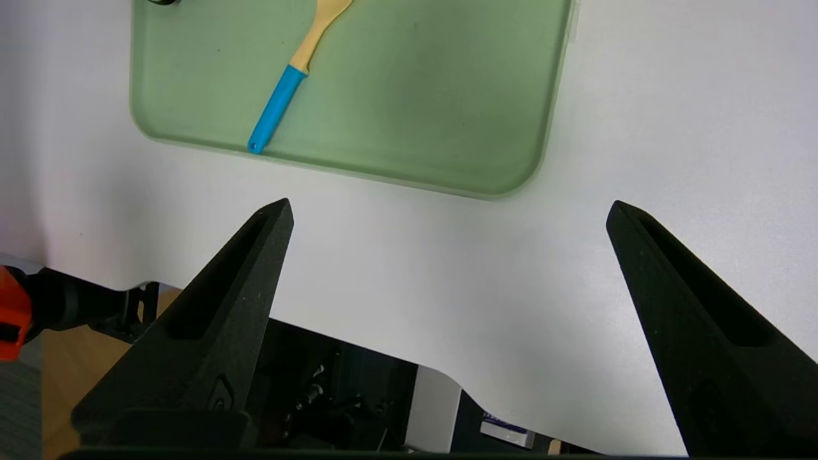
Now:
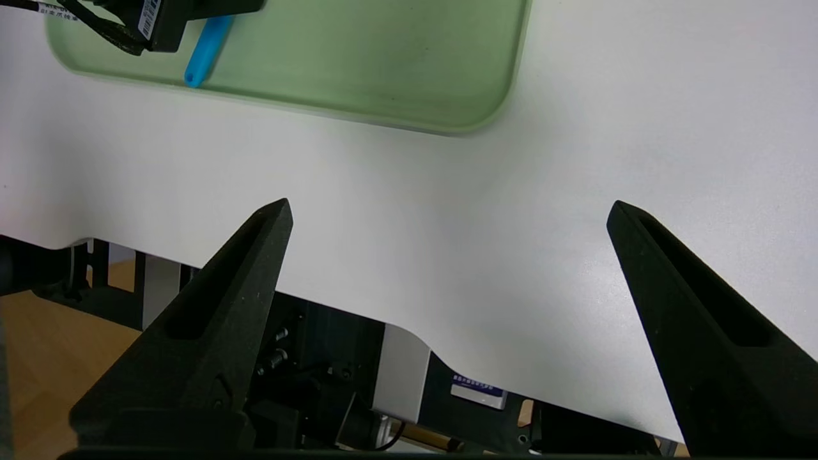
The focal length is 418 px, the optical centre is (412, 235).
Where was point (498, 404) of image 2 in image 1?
[523, 441]
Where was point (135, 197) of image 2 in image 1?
[197, 246]
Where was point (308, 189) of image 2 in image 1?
[355, 244]
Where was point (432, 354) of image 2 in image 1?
[463, 393]
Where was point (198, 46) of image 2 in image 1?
[261, 118]
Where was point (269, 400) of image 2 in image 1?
[307, 434]
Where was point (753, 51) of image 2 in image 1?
[758, 133]
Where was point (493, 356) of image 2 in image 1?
[524, 401]
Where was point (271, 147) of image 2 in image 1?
[323, 206]
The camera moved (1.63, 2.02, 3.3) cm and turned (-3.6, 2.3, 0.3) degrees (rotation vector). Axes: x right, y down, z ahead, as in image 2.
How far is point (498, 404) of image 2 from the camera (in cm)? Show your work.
Same point in image 1: (523, 441)
Lens distortion: small
Without the rotation = (523, 441) rotated by (3.6, -2.3, -0.3) degrees = (503, 407)
Disparity in x = 503 - 498 = 5 px, too small to triangulate
Depth ≈ 42.0 cm
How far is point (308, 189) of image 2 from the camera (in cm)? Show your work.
Same point in image 1: (355, 244)
Lens distortion: small
Without the rotation = (355, 244) rotated by (3.6, -2.3, -0.3) degrees = (338, 218)
Disparity in x = 338 - 308 = 30 px
Pixels from centre = 338 - 412 = -74 px
Depth = (focal length * move right - pixels from centre * move ahead) / disparity = (418 * 1.63 - (-74) * 3.3) / 30 = (681.34 - (-244.2)) / 30 = 925.54 / 30 = 30.9 cm
